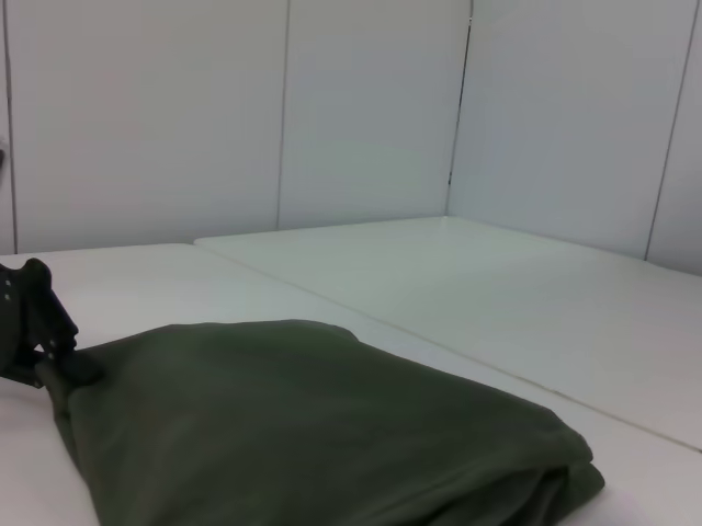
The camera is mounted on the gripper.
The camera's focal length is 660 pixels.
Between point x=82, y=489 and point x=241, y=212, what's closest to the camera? point x=82, y=489
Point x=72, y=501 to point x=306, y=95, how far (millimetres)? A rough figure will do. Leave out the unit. 841
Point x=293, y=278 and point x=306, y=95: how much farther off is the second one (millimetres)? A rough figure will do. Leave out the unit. 271
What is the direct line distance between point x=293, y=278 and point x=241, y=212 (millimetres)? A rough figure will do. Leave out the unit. 292
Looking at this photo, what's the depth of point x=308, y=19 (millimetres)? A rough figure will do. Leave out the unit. 1048
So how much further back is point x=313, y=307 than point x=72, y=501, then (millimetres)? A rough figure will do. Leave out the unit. 359
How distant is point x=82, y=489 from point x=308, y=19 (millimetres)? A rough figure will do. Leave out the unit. 858
